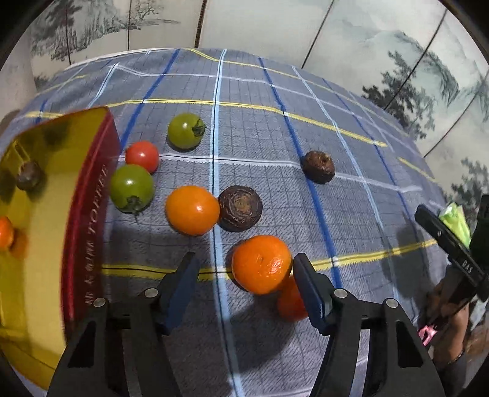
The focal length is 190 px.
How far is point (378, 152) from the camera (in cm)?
29.1
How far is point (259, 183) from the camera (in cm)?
17.7
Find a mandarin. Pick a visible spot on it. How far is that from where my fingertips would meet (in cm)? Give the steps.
Where the fingertips would meet: pixel (244, 255), depth ≈ 13.1 cm
Mandarin: pixel (261, 264), depth ≈ 10.6 cm
Forward = object depth − fingertip depth = 10.6 − 13.1 = -2.5 cm
Right of the fingertips ≈ 1.0 cm
Down from the fingertips ≈ -0.1 cm
Straight-line distance = √(forward² + right² + down²) = √((-2.5)² + 1.0² + (-0.1)²) = 2.7 cm
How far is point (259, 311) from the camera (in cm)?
12.0
